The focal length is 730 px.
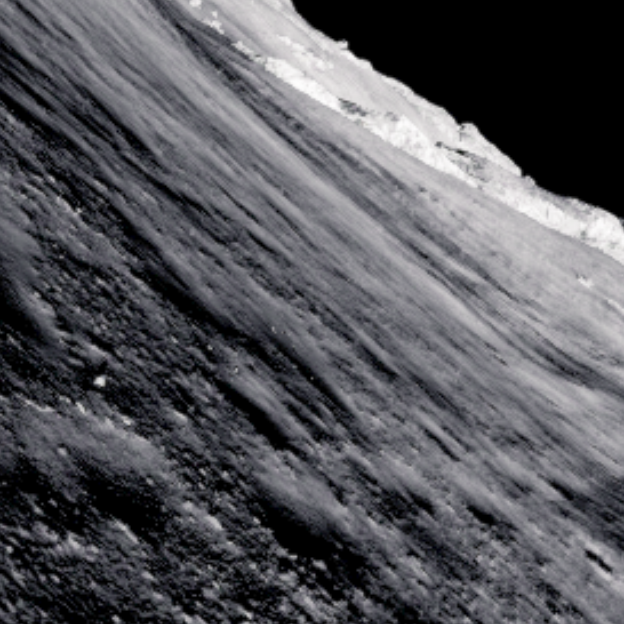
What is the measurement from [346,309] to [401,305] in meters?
3.51

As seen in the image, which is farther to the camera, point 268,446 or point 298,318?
point 298,318

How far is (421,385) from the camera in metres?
10.4

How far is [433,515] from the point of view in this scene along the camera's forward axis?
6788 millimetres

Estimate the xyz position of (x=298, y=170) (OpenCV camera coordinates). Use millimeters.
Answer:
(-332, -3541, 17534)

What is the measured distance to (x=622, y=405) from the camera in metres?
21.8

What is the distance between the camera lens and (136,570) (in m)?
2.90

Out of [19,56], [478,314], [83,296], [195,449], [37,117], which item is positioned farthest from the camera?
[478,314]

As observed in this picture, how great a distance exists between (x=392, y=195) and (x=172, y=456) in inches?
952

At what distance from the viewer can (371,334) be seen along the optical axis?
10439 mm

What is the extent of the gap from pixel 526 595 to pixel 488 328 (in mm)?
12566

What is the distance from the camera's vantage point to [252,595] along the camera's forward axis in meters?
3.44

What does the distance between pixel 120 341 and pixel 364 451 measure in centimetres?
299

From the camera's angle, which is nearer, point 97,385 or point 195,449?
point 97,385

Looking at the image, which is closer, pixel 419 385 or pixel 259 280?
pixel 259 280

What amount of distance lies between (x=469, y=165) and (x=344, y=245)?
1244 inches

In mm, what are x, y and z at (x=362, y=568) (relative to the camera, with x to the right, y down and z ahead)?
(293, 1439, 4659)

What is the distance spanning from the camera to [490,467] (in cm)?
968

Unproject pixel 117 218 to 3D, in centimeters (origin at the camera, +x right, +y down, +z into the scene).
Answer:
(-158, -79, 590)

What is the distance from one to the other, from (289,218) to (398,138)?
26.2m

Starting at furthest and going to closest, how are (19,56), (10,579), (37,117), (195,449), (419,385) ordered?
(419,385)
(19,56)
(37,117)
(195,449)
(10,579)

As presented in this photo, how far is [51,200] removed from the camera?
5.02 m

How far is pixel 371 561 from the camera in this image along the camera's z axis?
191 inches
